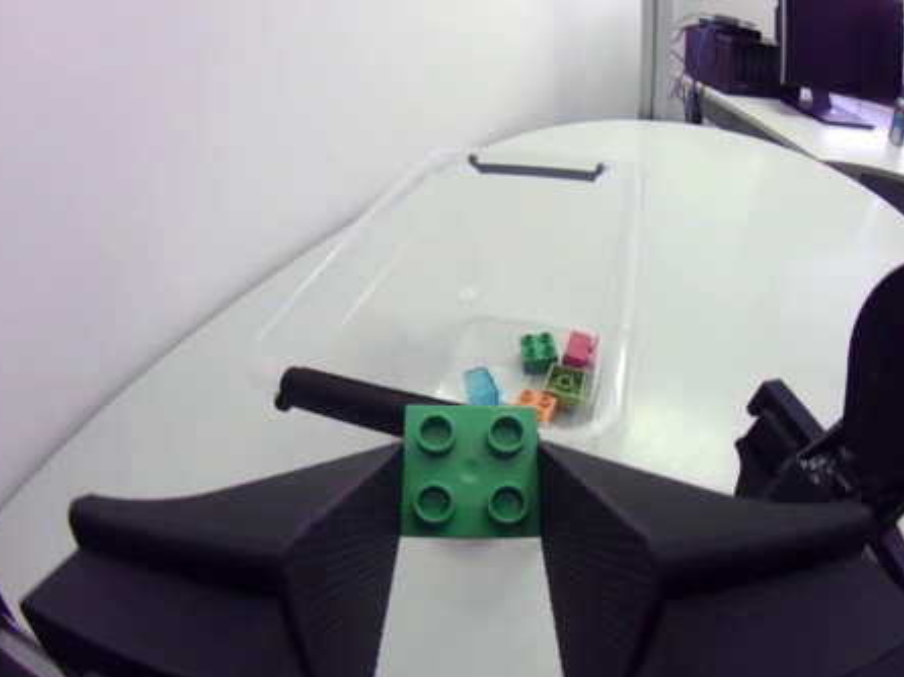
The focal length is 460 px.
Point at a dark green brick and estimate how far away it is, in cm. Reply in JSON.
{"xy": [473, 467], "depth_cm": 9.9}
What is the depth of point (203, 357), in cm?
49.5
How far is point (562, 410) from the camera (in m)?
0.38
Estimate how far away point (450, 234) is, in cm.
42.4
